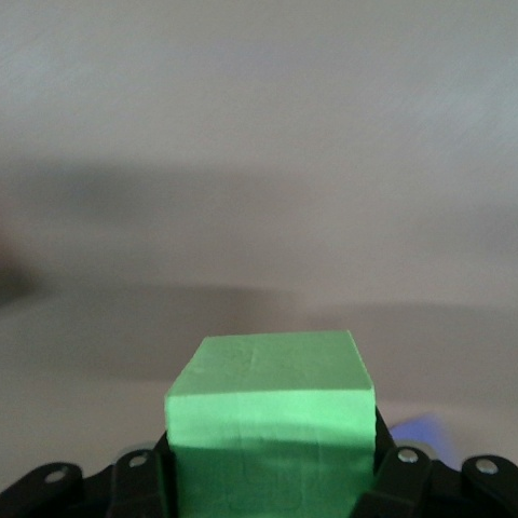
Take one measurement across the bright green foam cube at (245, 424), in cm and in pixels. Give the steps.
Actual size ~ 5.6 cm
Opposite edges: (167, 424), (375, 424)
Size in the image = 375 - 167 = 208 px
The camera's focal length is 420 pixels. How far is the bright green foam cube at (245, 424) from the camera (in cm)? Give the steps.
Depth = focal length * actual size / size in the image = 420 * 5.6 / 208 = 11.3 cm
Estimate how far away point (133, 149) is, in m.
0.23
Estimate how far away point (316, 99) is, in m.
0.23
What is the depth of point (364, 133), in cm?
22.9
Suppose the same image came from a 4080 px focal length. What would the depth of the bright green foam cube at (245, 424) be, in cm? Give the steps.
Depth = focal length * actual size / size in the image = 4080 * 5.6 / 208 = 109.8 cm
